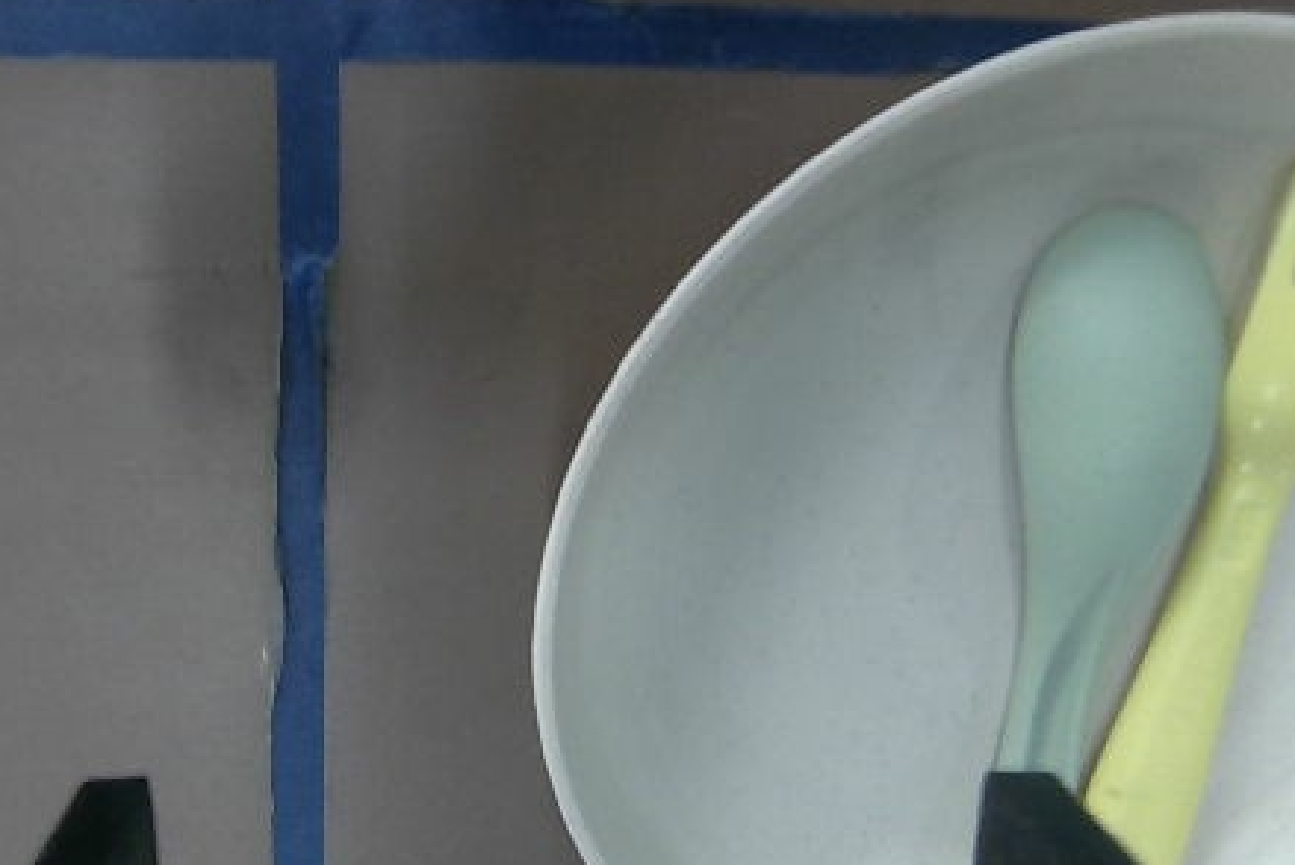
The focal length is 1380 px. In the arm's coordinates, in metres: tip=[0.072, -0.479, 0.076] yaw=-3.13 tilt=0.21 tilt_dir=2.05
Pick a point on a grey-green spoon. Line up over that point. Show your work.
Grey-green spoon: at (1122, 343)
Going straight down, the gripper lands at: (492, 492)
Gap right in the picture ≈ 0.103 m
Gap up in the picture ≈ 0.028 m
Picture right, in the arm's axes = (cos(yaw), sin(yaw)) = (cos(-3.13), sin(-3.13)) = (-1.000, -0.012)
Picture up, in the arm's axes = (-sin(yaw), cos(yaw)) = (0.012, -1.000)
Move = gap right × picture right + gap up × picture up = 0.103 × (-1.000, -0.012) + 0.028 × (0.012, -1.000) = (-0.103, -0.029) m
Target = tip + move = (0.072, -0.479) + (-0.103, -0.029) = (-0.031, -0.508) m
Length of the move = √((-0.103)² + (-0.029)²) = 0.107 m
Lined up already (within 0.02 m)? 0.107 ≥ 0.02, so no
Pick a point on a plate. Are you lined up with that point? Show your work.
Plate: at (780, 594)
Going straight down, the gripper lands at: (492, 492)
Gap right in the picture ≈ 0.052 m
Gap up in the picture ≈ -0.022 m
Picture right, in the arm's axes = (cos(yaw), sin(yaw)) = (cos(-3.13), sin(-3.13)) = (-1.000, -0.012)
Picture up, in the arm's axes = (-sin(yaw), cos(yaw)) = (0.012, -1.000)
Move = gap right × picture right + gap up × picture up = 0.052 × (-1.000, -0.012) + (-0.022) × (0.012, -1.000) = (-0.052, 0.021) m
Target = tip + move = (0.072, -0.479) + (-0.052, 0.021) = (0.020, -0.458) m
Length of the move = √((-0.052)² + 0.021²) = 0.056 m
Lined up (within 0.02 m)? 0.056 ≥ 0.02, so no
